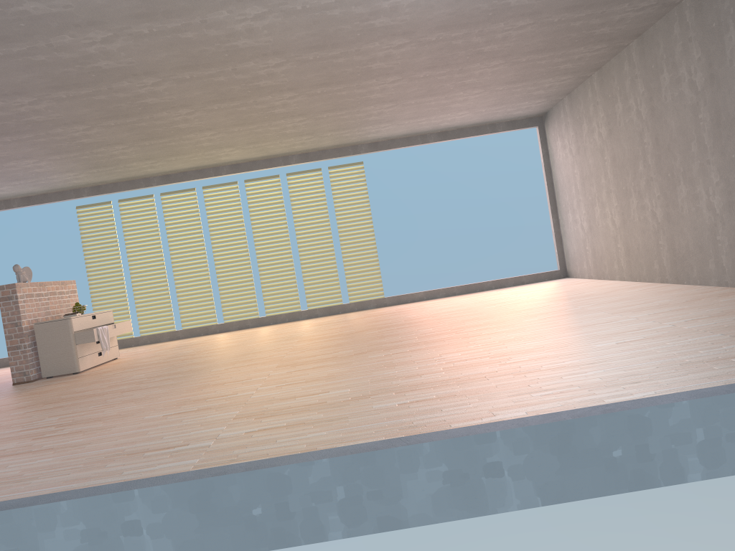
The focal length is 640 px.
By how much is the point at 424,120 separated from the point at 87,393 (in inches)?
218

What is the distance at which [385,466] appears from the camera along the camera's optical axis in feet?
6.01

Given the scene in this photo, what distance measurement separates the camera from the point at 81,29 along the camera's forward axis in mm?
4126

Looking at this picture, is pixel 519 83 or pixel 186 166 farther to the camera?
pixel 186 166

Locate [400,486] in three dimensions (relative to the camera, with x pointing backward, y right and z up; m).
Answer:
(-1.83, 0.09, -0.61)

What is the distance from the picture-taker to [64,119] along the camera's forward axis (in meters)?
6.00

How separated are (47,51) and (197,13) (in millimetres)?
1129

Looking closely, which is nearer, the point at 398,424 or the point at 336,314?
the point at 398,424

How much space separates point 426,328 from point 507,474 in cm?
409

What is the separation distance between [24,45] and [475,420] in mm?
3844

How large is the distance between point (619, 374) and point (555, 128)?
689cm

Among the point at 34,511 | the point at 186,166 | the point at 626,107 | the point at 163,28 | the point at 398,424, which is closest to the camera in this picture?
the point at 34,511

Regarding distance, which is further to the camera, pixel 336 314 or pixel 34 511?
pixel 336 314

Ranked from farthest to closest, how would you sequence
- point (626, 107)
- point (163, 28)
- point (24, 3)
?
point (626, 107)
point (163, 28)
point (24, 3)

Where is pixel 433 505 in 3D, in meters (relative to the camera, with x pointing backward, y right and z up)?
(-1.83, 0.19, -0.66)

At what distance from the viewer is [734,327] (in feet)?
11.7

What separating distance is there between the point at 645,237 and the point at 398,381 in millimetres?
4416

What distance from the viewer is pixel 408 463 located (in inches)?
72.1

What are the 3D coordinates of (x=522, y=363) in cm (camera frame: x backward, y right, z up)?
(-351, 85, -48)

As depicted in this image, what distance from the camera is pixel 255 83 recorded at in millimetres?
5830

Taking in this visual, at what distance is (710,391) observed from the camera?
6.22 feet

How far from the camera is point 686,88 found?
18.3 ft

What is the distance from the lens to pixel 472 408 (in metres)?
2.69
